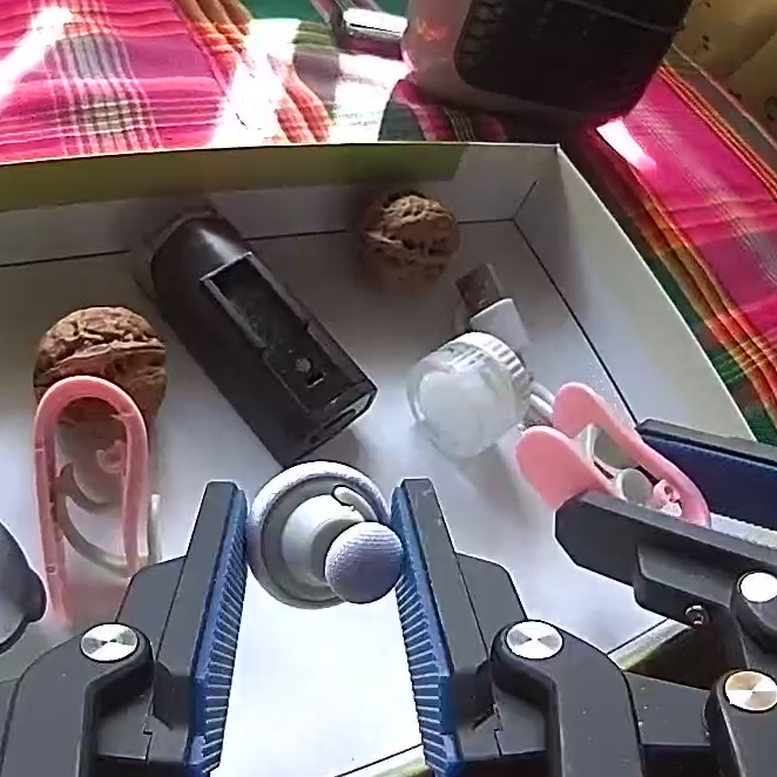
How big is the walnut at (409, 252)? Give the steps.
Real span ≈ 2.7 cm
Edge pixels: (409, 191), (409, 288)
Span in the image = 288 - 191 = 97 px
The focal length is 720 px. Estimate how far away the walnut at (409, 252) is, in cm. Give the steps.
Distance = focal length · real span / span in the image = 720 · 2.7 / 97 = 20.0 cm
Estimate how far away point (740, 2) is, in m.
0.601
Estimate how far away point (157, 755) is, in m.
0.066
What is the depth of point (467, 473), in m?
0.181
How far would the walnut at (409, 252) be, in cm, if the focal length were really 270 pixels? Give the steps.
Distance = focal length · real span / span in the image = 270 · 2.7 / 97 = 7.5 cm
